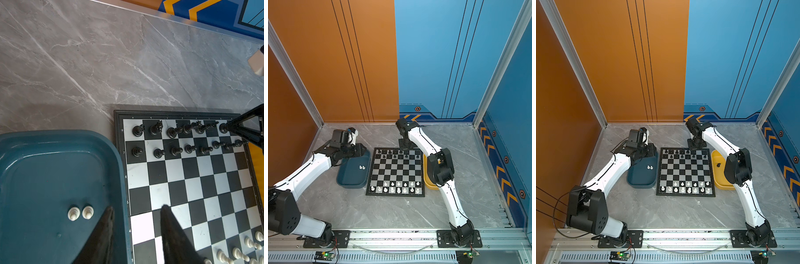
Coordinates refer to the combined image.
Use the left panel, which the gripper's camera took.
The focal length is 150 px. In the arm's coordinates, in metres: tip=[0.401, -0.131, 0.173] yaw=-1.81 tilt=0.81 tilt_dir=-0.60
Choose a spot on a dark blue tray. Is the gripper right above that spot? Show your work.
Dark blue tray: pixel (0, 183)
Where the gripper would land: (102, 192)
Gap right in the picture ≈ -0.129 m
Gap up in the picture ≈ 0.016 m
Picture right, in the arm's axes = (cos(yaw), sin(yaw)) = (cos(-1.81), sin(-1.81)) = (-0.237, -0.972)
Picture up, in the arm's axes = (-sin(yaw), cos(yaw)) = (0.972, -0.237)
Move = gap right × picture right + gap up × picture up = -0.129 × (-0.237, -0.972) + 0.016 × (0.972, -0.237) = (0.046, 0.122) m
New position = tip + move = (0.401, -0.131) + (0.046, 0.122) = (0.447, -0.009) m
Length of the move = √(0.046² + 0.122²) = 0.130 m
Lined up (within 0.02 m)? 0.130 ≥ 0.02, so no
